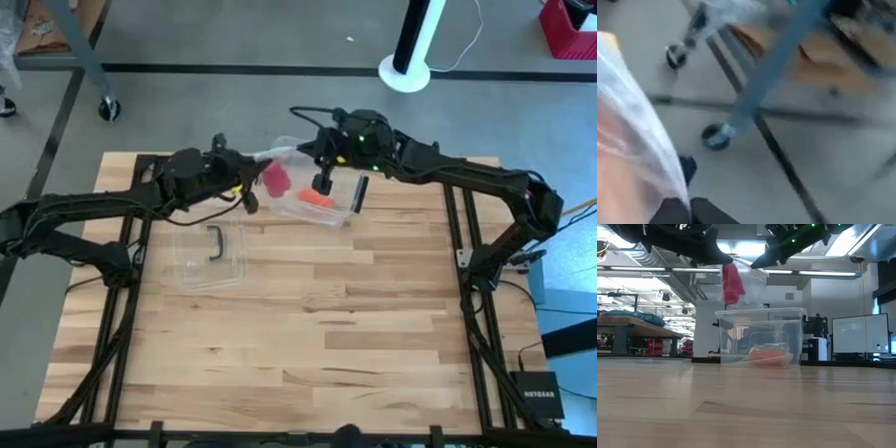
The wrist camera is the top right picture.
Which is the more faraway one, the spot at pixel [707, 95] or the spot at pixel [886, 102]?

the spot at pixel [886, 102]

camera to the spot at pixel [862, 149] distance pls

2.46 m.

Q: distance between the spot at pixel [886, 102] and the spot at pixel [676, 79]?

Around 1.60 m, point to point.

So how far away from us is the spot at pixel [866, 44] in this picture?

Around 2.23 m.

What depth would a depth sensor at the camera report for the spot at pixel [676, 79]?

The depth is 2.16 m.

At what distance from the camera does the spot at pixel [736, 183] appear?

Around 1.74 m.

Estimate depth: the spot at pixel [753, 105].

I'd estimate 1.69 m.

